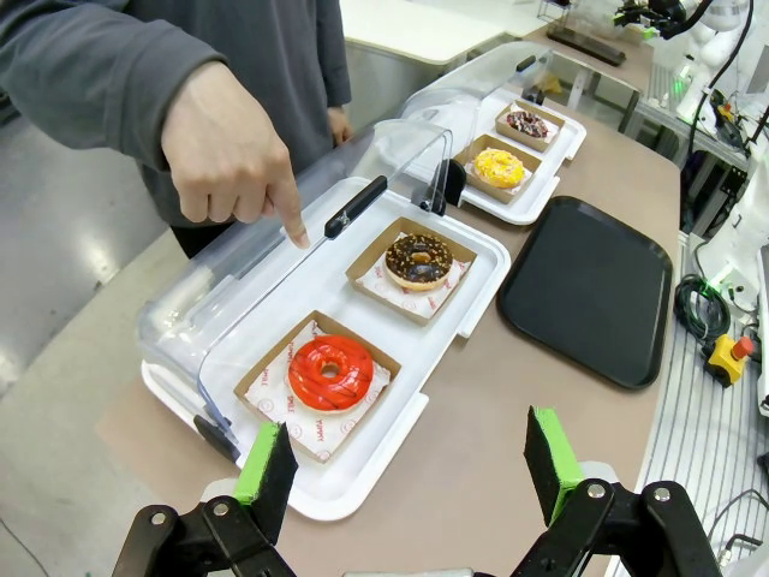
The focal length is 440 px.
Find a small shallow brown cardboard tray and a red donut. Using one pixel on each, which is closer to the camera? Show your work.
Small shallow brown cardboard tray: pixel (401, 225), depth ≈ 63.8 cm
Red donut: pixel (332, 369), depth ≈ 48.9 cm
Compare the depths: 48.9 < 63.8
Closer to the camera: red donut
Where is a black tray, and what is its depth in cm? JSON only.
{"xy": [585, 289], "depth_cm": 62.5}
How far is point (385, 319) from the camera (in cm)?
56.2
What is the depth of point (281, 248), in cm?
37.7
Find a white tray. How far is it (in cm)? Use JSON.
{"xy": [332, 489], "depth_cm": 41.9}
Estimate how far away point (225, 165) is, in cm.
27.3
